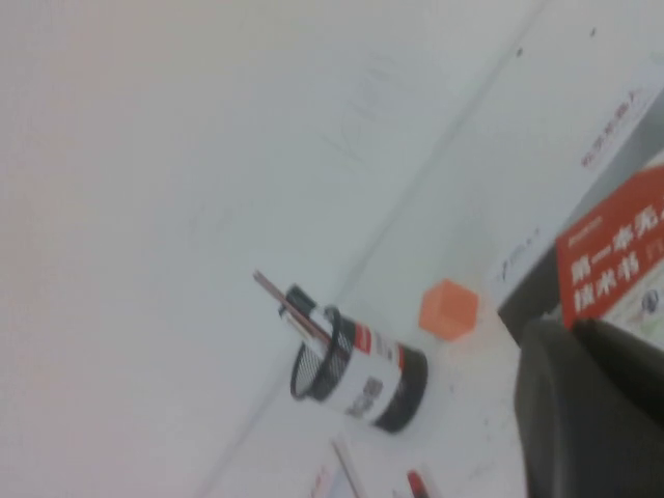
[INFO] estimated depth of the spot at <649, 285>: 33.4 centimetres.
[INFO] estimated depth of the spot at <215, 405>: 99.8 centimetres.
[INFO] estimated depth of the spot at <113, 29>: 71.9 centimetres.
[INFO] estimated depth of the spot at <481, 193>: 59.9 centimetres.
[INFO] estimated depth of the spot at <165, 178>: 81.1 centimetres.
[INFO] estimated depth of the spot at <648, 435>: 7.7 centimetres.
